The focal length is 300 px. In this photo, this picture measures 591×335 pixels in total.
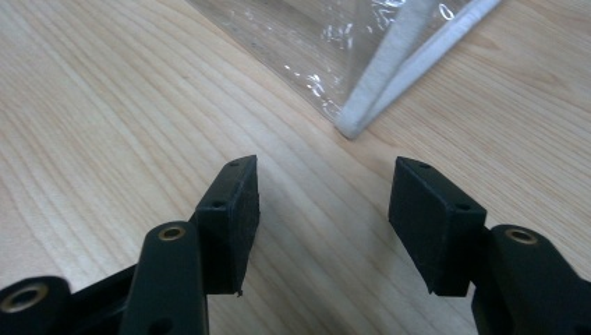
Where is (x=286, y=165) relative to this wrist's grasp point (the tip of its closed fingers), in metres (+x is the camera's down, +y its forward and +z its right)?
(-0.007, 0.008, -0.012)

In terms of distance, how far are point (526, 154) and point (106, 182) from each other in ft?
0.562

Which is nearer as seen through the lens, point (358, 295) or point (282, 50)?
point (358, 295)

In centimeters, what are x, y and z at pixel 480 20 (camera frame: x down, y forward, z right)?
(-8.6, 17.5, 10.8)

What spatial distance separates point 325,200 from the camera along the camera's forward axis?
114 mm

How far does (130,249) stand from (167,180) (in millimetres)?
27

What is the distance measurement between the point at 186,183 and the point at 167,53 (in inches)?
2.86

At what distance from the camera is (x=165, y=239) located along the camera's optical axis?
0.205ft

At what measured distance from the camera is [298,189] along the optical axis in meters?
0.115

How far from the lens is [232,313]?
3.67 inches

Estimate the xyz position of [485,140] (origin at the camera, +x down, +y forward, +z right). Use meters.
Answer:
(-0.012, 0.132, 0.084)

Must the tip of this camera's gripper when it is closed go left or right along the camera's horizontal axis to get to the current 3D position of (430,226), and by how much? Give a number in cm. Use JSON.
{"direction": "right", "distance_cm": 2.4}

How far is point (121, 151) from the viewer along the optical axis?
11.9cm

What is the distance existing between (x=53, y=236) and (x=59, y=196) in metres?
0.015

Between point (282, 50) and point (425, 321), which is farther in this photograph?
point (282, 50)

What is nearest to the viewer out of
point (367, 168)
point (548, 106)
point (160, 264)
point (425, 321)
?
point (160, 264)

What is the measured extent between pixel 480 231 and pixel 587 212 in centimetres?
9.0

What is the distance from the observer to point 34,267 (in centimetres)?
9.6

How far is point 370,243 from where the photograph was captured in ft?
0.350

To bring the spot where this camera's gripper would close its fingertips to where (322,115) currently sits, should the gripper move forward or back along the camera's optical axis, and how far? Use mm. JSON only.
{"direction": "forward", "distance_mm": 21}

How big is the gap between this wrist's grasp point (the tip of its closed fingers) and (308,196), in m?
0.006

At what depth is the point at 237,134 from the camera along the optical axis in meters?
0.126

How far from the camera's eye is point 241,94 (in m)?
0.137

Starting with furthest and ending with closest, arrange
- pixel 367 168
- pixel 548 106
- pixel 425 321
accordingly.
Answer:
pixel 548 106 > pixel 367 168 > pixel 425 321

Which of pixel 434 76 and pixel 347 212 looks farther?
pixel 434 76

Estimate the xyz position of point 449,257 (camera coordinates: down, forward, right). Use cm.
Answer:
(2.1, 6.9, 3.5)

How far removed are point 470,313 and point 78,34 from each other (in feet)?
0.678
